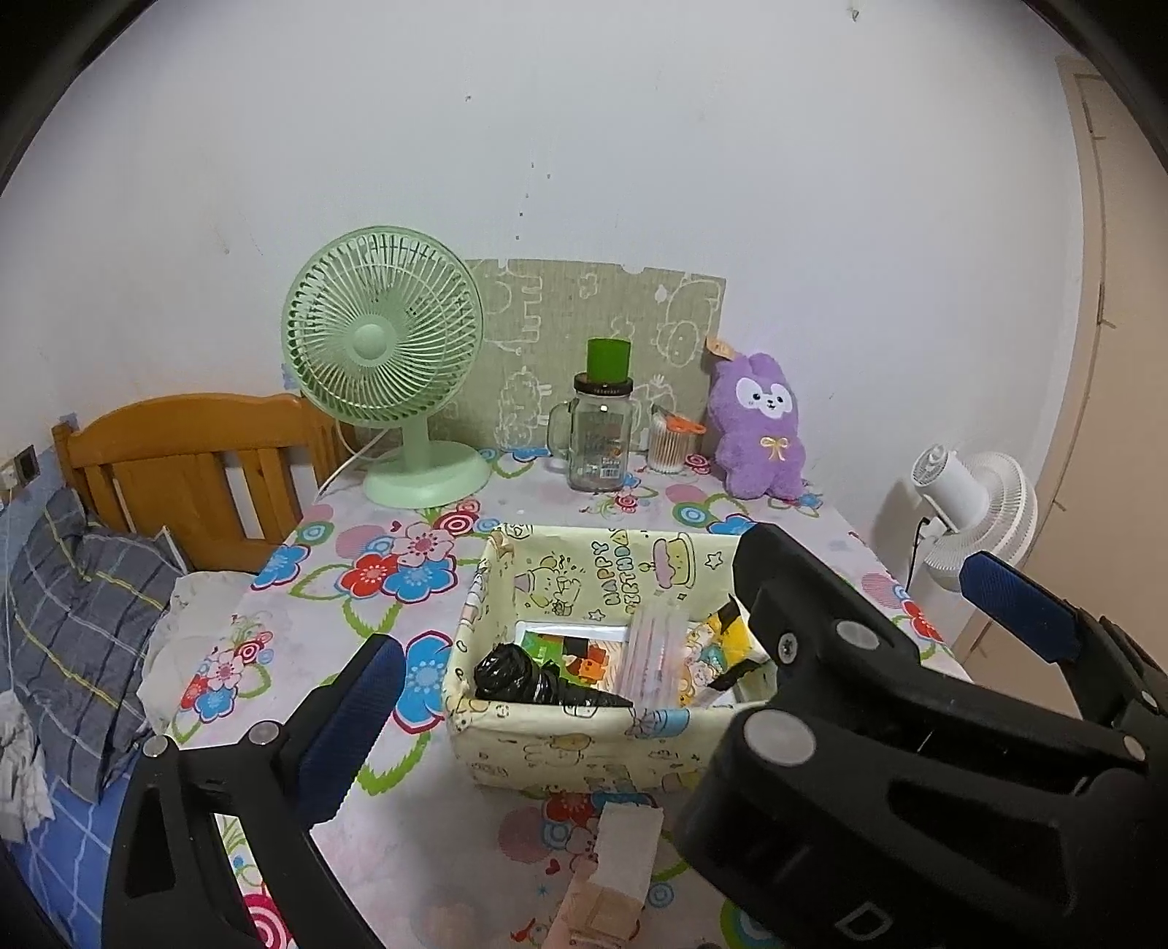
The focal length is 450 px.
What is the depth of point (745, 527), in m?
0.515
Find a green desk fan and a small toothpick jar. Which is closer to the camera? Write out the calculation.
Green desk fan: pixel (387, 366), depth ≈ 38.2 cm
Small toothpick jar: pixel (667, 446), depth ≈ 61.0 cm
Compare the depths: 38.2 < 61.0
Closer to the camera: green desk fan
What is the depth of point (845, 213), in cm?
51.0
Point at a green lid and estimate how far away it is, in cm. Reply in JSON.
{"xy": [609, 361], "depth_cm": 49.7}
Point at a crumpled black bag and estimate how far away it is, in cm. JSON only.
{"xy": [537, 675], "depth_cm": 23.0}
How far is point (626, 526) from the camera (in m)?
0.501
